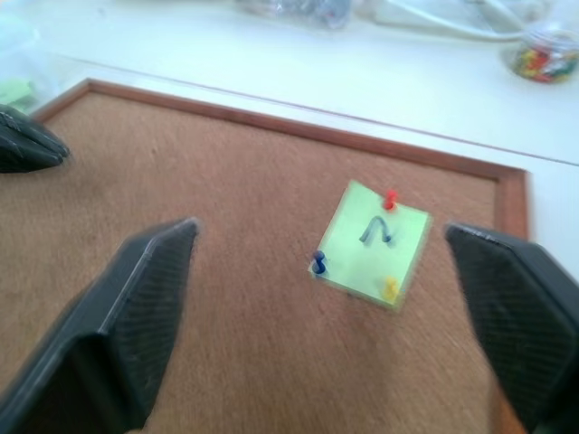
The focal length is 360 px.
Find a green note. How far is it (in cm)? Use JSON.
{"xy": [360, 267], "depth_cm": 20.3}
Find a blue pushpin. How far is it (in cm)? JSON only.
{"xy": [318, 268], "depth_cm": 20.2}
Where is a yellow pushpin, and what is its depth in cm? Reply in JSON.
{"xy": [391, 289], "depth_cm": 19.2}
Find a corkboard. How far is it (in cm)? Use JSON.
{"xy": [278, 353], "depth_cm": 17.2}
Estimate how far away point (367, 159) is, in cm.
26.7
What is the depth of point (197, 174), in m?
0.263
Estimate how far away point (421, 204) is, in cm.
23.3
